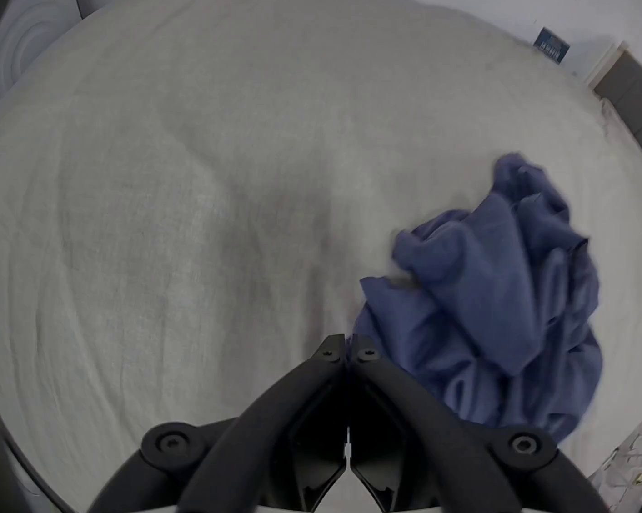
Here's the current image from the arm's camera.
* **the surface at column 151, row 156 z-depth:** 7.8 inches
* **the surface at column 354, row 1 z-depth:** 15.2 inches
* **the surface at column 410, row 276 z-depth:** 7.5 inches
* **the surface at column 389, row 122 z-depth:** 9.4 inches
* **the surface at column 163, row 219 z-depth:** 7.2 inches
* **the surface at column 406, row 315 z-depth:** 6.1 inches
